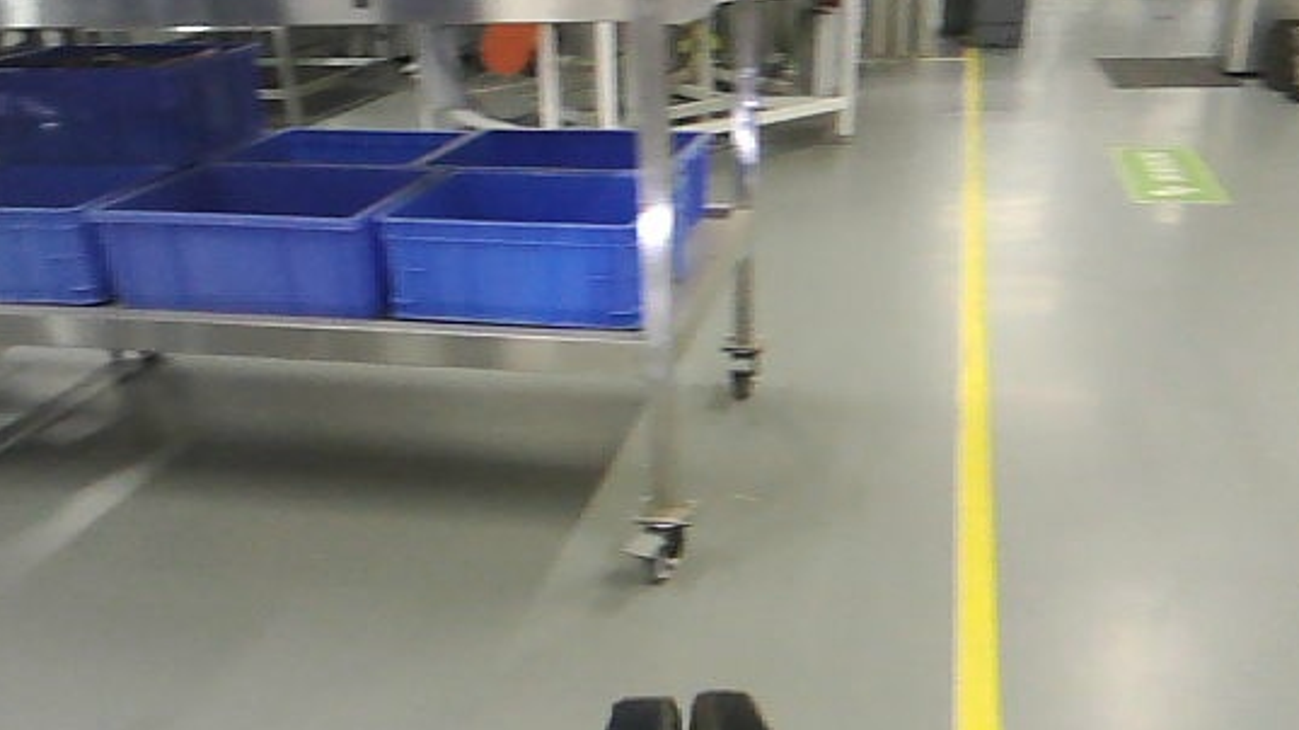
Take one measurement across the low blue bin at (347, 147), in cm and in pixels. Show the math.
Real span: about 39.9 cm
Edge pixels: (248, 145), (446, 149)
Span in the image = sqrt((446 - 248)^2 + (149 - 145)^2) = 198 px
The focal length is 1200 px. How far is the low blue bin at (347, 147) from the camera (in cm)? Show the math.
Depth = focal length * real span / span in the image = 1200 * 39.9 / 198 = 241.8 cm
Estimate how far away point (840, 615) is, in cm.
162.7
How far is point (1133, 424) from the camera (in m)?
2.408
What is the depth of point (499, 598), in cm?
191.8
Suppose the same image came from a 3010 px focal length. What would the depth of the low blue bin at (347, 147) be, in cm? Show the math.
Depth = focal length * real span / span in the image = 3010 * 39.9 / 198 = 606.6 cm
